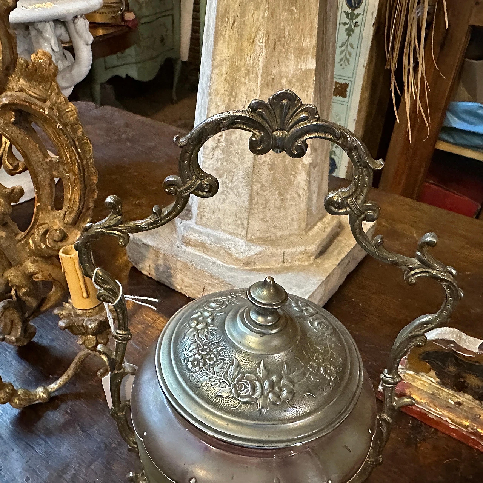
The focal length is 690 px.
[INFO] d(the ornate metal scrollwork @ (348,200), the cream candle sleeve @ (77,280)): 22.8 cm
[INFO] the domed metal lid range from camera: 41.5 cm
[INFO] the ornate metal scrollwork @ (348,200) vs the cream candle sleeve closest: the ornate metal scrollwork
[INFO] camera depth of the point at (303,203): 61.4 cm
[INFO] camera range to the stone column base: 62.5 cm
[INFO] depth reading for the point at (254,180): 59.8 cm
